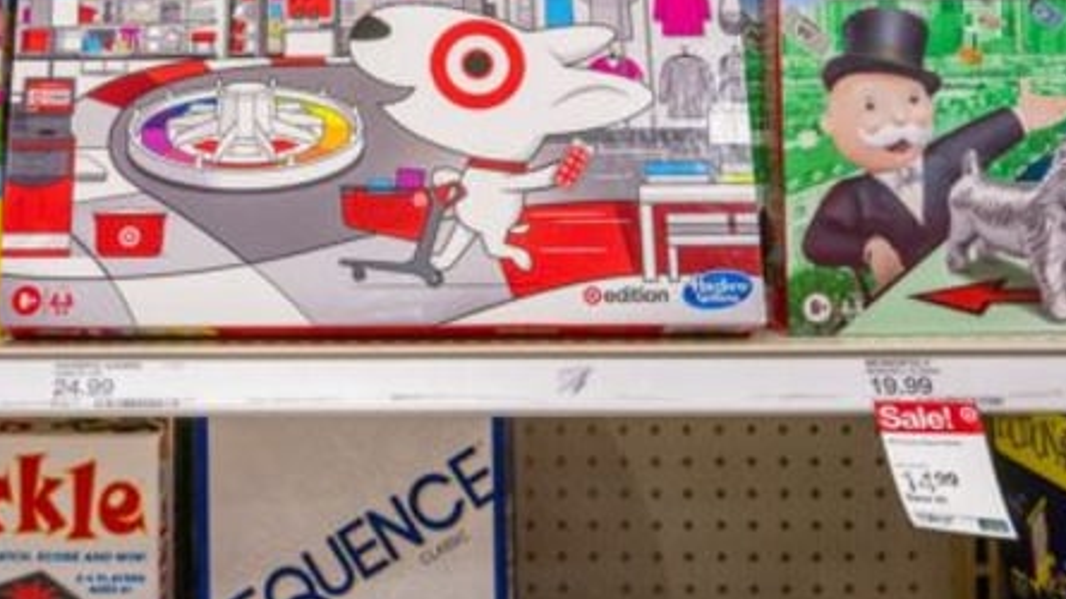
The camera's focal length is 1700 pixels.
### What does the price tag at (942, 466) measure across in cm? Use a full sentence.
The price tag at (942, 466) measures 5.2 cm across.

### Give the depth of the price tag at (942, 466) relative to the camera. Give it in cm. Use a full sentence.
The distance between the lens and the price tag at (942, 466) is 82.8 cm.

